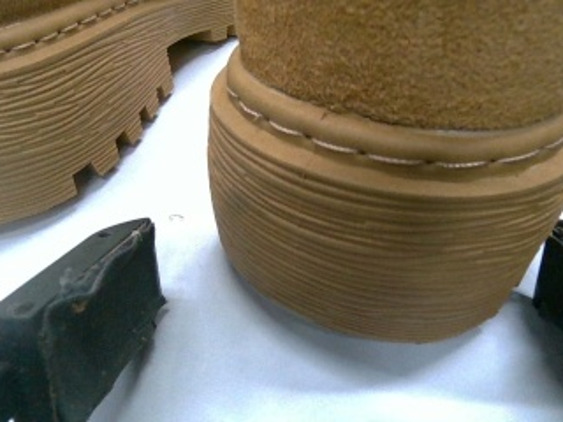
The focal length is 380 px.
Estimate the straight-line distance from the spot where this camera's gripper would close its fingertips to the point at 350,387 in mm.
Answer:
44

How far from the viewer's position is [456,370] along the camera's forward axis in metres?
0.083

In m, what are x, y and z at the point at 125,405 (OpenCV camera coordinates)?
(-0.032, 0.041, 0.082)

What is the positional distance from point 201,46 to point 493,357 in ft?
0.649

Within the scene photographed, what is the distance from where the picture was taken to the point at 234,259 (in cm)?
9.1

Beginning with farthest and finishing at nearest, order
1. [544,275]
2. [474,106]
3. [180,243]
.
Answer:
[180,243] → [544,275] → [474,106]

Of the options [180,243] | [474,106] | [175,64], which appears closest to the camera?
[474,106]

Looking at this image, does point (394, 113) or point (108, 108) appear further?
point (108, 108)

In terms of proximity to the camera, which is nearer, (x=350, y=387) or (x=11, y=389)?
(x=11, y=389)

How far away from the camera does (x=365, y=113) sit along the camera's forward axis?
5.9cm

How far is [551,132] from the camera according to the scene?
0.197 feet

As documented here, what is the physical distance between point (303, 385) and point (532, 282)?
6.7 centimetres

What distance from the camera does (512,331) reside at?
0.088 meters

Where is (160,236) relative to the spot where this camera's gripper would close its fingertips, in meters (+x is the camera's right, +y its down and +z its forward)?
(-0.053, 0.001, 0.004)

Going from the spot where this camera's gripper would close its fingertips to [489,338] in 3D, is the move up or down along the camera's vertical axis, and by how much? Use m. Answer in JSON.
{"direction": "down", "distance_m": 0.024}

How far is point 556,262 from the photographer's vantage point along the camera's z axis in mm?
72

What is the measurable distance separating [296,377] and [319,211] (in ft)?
0.135

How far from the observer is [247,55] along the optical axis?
7.3 centimetres

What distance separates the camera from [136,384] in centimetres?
8.5

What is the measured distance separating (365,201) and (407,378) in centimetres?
4.6

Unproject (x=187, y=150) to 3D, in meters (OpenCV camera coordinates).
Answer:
(-0.034, -0.022, 0.145)

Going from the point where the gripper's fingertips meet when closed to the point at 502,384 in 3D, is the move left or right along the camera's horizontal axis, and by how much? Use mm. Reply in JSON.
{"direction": "right", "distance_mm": 30}

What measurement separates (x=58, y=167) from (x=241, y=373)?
7.9cm

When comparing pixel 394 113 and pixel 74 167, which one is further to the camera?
pixel 74 167

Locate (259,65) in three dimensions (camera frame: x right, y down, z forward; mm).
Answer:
(-4, -26, 70)

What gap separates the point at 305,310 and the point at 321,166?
34mm

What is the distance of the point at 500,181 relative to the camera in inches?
2.30
